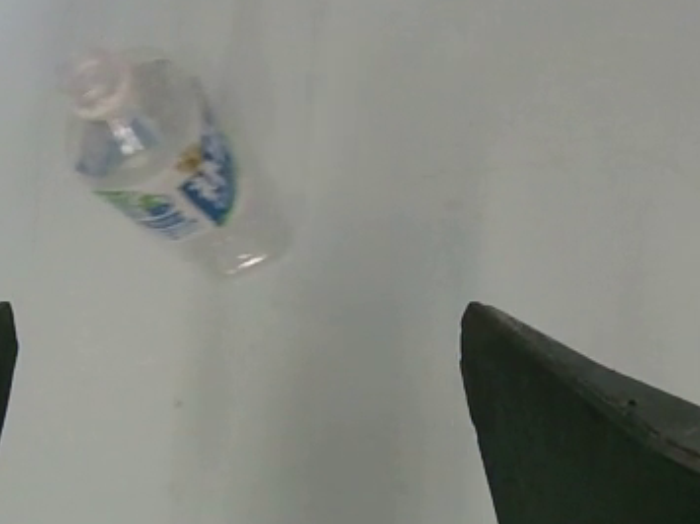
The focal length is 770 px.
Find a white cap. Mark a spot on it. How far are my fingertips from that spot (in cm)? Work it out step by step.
Where the fingertips would meet: at (235, 322), depth ≈ 14.9 cm
White cap: at (95, 81), depth ≈ 34.1 cm
Forward = object depth − fingertip depth = 34.1 − 14.9 = 19.2 cm
Right of the fingertips ≈ -6.3 cm
Down from the fingertips ≈ -8.5 cm
Straight-line distance = √(forward² + right² + down²) = √(19.2² + (-6.3)² + (-8.5)²) = 21.9 cm
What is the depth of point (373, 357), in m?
0.441
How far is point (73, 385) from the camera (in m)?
0.509
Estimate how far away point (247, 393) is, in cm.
46.1
